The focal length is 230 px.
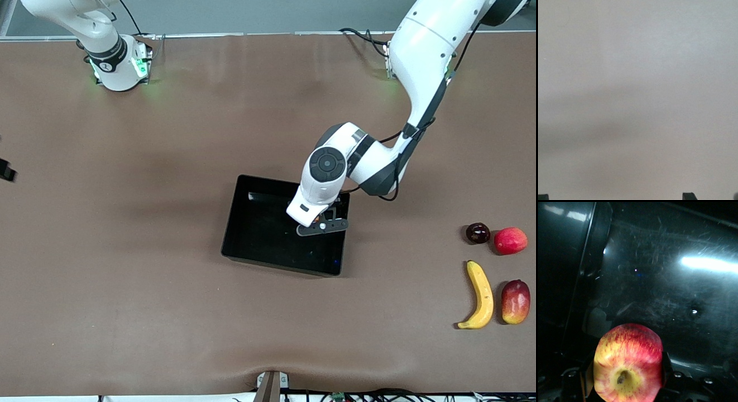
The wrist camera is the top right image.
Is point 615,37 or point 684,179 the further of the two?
point 684,179

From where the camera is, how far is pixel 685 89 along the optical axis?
1.974 ft

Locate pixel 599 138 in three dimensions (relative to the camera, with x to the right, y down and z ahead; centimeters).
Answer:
(-10.9, 10.9, 62.9)

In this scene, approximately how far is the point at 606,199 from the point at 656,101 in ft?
1.09

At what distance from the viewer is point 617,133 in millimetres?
625

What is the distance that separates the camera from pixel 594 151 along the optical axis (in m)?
0.64

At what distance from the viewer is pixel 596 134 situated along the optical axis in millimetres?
627

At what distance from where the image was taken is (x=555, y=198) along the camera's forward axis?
0.66 m

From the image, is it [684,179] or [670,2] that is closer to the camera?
[670,2]

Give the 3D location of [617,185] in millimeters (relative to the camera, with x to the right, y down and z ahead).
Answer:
(-61, 254, 651)

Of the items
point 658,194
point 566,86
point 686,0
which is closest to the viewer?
point 686,0

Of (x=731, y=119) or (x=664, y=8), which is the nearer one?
(x=664, y=8)

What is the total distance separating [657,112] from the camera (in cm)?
61.3

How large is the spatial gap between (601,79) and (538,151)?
0.28 meters

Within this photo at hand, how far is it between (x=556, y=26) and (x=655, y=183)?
510mm

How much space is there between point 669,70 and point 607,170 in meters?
0.33

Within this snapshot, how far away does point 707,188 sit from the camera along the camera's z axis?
2.118 ft

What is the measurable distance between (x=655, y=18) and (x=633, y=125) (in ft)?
0.92

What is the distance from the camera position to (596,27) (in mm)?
581

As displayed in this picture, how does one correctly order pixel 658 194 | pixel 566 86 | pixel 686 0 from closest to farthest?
pixel 686 0 → pixel 566 86 → pixel 658 194

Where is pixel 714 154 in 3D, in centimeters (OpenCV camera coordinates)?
(21.4, 15.2, 62.9)

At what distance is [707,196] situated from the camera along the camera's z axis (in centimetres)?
65.0

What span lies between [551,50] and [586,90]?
0.452ft
